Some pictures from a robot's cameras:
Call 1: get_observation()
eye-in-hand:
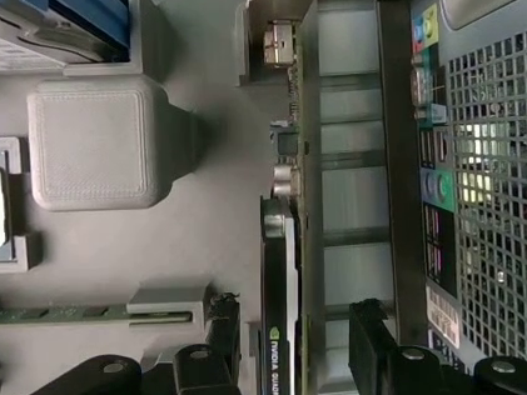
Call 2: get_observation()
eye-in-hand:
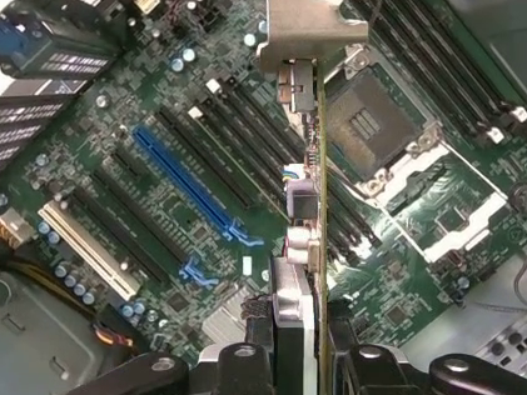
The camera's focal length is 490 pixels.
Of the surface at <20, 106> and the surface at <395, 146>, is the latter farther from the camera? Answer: Yes
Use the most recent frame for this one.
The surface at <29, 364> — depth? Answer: ~11.4 inches
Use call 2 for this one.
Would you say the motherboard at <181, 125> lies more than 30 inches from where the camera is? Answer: No
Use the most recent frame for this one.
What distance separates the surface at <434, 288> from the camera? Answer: ~14.1 inches
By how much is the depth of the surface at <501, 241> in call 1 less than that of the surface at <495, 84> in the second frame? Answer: 6.2 inches
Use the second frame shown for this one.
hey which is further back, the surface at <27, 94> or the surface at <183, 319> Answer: The surface at <183, 319>
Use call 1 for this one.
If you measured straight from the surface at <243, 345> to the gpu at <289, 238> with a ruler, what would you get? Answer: ~4.1 inches
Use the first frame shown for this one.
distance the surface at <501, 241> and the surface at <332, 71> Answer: ~4.8 inches
